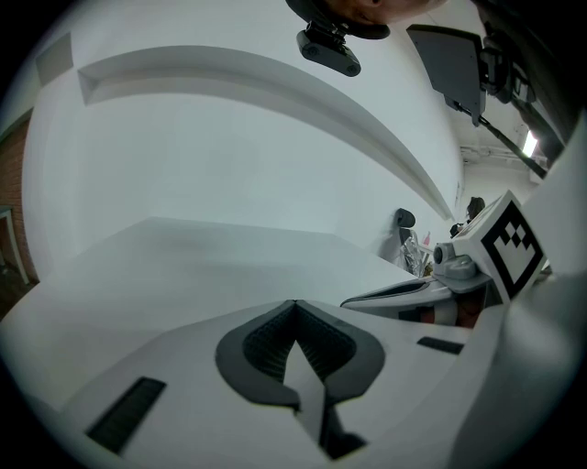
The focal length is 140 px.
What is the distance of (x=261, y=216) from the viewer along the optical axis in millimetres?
665

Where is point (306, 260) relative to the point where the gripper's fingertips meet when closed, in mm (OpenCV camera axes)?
(34, 30, 332)

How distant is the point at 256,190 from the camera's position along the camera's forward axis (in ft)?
2.014

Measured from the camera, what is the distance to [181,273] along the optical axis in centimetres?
24.1

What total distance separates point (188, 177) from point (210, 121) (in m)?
0.258

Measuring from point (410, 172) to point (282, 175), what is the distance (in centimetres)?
127.1

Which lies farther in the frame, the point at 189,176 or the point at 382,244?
the point at 382,244

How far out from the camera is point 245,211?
2.051 ft

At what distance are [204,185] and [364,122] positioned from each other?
0.913m

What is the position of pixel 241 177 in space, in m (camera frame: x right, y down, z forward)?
(-0.232, -0.259, 0.569)

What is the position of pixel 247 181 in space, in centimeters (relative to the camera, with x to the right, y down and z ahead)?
(-21.0, -24.2, 58.5)

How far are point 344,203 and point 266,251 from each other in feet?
2.053

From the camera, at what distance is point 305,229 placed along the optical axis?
2.582 feet

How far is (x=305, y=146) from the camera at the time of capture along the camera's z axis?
2.059 feet

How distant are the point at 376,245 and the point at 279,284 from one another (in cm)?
113.7

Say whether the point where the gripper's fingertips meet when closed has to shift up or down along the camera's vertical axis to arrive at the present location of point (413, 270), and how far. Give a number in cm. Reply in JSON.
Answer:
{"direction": "down", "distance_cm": 22.1}

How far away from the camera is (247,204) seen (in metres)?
0.619

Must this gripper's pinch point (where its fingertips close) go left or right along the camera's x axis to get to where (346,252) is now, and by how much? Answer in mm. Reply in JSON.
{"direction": "right", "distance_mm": 231}

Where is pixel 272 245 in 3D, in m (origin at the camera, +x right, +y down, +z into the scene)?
(-0.075, 0.039, 0.490)

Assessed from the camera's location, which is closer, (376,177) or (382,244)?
(376,177)

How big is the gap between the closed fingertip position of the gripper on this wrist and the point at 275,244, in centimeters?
40.7

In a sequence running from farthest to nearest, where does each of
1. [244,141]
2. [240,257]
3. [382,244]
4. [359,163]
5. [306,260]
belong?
[382,244]
[359,163]
[244,141]
[306,260]
[240,257]

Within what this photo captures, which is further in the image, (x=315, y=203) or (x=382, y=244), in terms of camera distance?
(x=382, y=244)

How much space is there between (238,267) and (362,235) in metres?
0.959

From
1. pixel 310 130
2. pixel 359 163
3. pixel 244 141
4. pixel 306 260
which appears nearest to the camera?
pixel 306 260

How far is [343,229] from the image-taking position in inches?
35.62

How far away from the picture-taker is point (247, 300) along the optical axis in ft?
0.774
